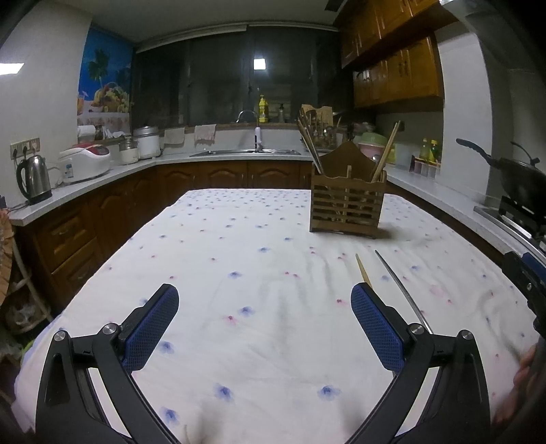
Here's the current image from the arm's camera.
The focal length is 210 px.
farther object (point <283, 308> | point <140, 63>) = point <140, 63>
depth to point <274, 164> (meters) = 1.38
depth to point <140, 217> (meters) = 1.25
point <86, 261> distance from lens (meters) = 0.74
